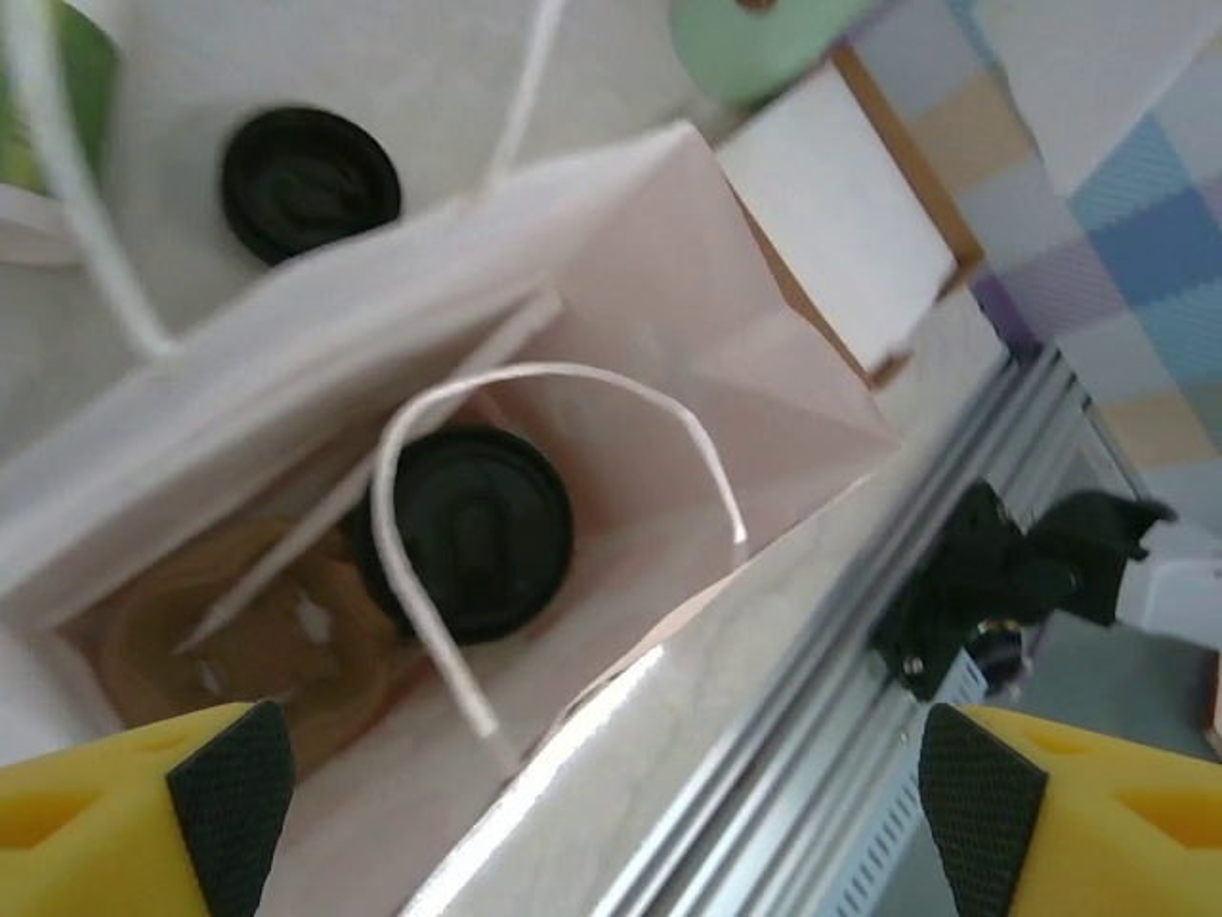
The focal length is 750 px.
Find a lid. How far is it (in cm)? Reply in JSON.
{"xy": [308, 180], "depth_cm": 39.8}
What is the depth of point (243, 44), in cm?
41.6
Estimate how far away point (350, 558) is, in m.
0.33
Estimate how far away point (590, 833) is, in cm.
42.3
